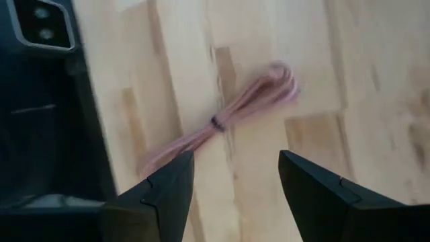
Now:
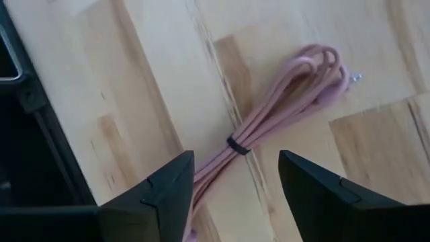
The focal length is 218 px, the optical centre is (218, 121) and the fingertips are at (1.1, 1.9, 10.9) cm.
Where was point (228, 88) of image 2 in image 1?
[219, 83]
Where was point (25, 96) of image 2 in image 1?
[71, 63]
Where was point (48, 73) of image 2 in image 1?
[91, 49]
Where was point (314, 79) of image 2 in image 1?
[276, 87]
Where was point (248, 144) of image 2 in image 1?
[226, 125]
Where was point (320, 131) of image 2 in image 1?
[277, 125]
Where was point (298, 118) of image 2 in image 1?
[262, 112]
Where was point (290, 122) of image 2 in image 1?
[257, 114]
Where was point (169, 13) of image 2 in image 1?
[187, 22]
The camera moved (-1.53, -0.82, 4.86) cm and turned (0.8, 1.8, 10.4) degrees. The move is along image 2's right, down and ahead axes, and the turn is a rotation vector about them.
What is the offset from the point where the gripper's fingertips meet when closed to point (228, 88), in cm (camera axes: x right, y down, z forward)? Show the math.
Match in image 1: (219, 83)
Lens distortion: small
Without the rotation = (219, 83) rotated by (-0.8, -1.8, -10.4) degrees = (206, 87)
Shift in x = 206 - 228 = -22 px
Pixels from centre = 206 - 218 = -12 px
Depth = (focal length * move right - pixels from centre * move ahead) / shift = (218 * (-1.53) - (-12) * 4.86) / (-22) = (-333.54 - (-58.32)) / (-22) = -275.22 / (-22) = 12.5 cm
Right of the camera = (x - centre x) * depth / focal length = (228 - 218) * 12.5 / 218 = 0.6 cm
Down from the camera = (y - centre y) * depth / focal length = (88 - 121) * 12.5 / 218 = -1.9 cm
From the fingertips = (right, down, depth) - fingertips = (0.6, -1.9, 12.5) - (1.1, 1.9, 10.9) = (-0.5, -3.8, 1.6) cm
Between the fingers? no
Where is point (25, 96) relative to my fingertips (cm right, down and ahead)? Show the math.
Match in image 1: (71, 63)
Lens distortion: small
Without the rotation = (71, 63) rotated by (-0.8, -1.8, -10.4) degrees = (53, 94)
Shift in x = 53 - 25 = 28 px
Pixels from centre = 53 - 218 = -165 px
Depth = (focal length * move right - pixels from centre * move ahead) / shift = (218 * (-1.53) - (-165) * 4.86) / 28 = (-333.54 - (-801.9)) / 28 = 468.36 / 28 = 16.7 cm
Right of the camera: about -15.0 cm
Down from the camera: about -2.0 cm
From the fingertips = (right, down, depth) - fingertips = (-15.0, -2.0, 16.7) - (1.1, 1.9, 10.9) = (-16.1, -3.9, 5.8) cm
Between the fingers? no
